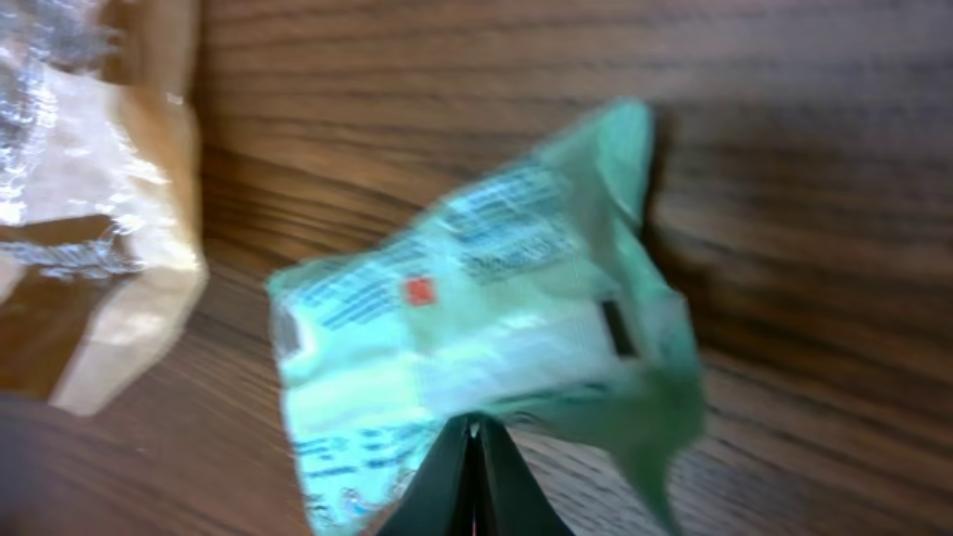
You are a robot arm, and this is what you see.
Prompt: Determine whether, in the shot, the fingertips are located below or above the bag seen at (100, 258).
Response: below

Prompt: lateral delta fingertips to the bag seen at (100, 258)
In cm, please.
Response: 12.4 cm left

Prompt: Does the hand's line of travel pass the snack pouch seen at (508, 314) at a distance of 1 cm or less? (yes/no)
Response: no

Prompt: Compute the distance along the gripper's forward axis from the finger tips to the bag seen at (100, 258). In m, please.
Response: 0.072 m

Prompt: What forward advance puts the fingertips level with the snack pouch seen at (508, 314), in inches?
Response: 0.2 in

